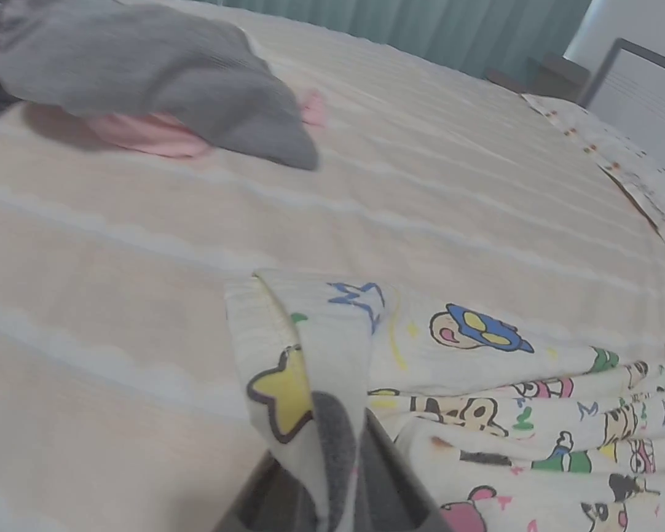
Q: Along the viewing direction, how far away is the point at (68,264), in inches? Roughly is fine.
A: 6
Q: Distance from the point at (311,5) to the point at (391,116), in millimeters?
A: 1104
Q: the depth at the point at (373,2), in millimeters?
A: 1066
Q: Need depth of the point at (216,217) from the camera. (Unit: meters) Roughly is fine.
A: 0.20
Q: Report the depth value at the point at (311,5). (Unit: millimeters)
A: 1069
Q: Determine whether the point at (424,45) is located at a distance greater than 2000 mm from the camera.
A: no
